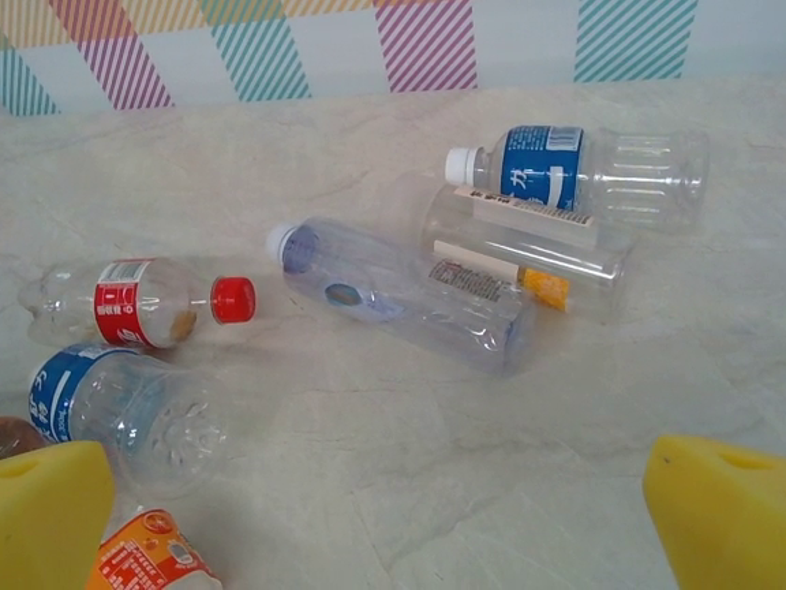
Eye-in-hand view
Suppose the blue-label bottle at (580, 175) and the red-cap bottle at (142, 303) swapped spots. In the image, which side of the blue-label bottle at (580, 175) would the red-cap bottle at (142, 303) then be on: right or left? Right.
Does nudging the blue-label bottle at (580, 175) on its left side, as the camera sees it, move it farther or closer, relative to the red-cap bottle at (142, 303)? Farther.
